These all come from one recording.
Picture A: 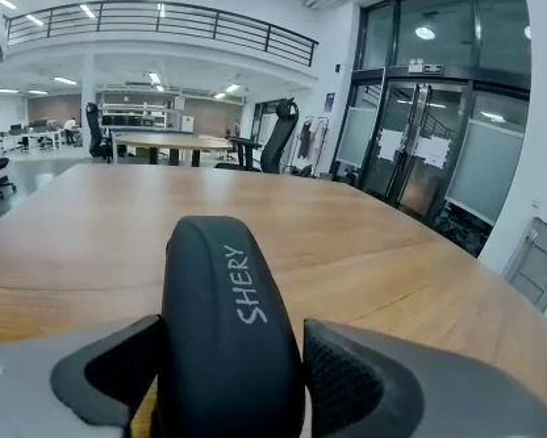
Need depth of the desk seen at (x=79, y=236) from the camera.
around 15.5 cm
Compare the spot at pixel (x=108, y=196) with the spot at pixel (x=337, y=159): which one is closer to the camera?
the spot at pixel (x=108, y=196)
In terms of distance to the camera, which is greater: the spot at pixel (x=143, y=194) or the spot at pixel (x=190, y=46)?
the spot at pixel (x=190, y=46)
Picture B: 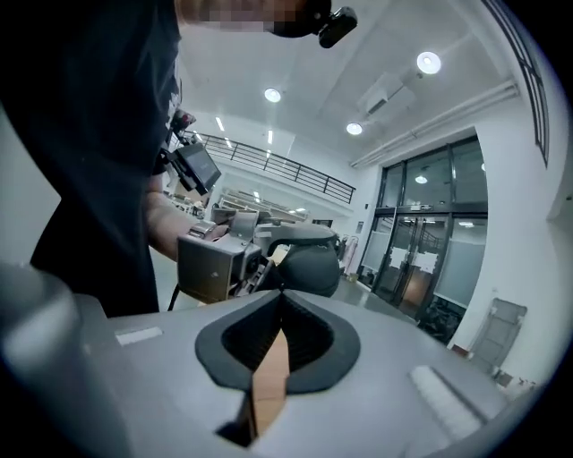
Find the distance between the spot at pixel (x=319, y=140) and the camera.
around 515.4 cm
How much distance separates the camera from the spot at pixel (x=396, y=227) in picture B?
around 330.1 cm
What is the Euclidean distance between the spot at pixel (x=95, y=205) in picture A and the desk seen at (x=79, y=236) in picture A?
around 8.9 cm
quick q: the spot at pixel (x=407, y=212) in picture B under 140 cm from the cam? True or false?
false
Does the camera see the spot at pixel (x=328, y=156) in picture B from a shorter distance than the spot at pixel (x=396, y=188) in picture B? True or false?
false
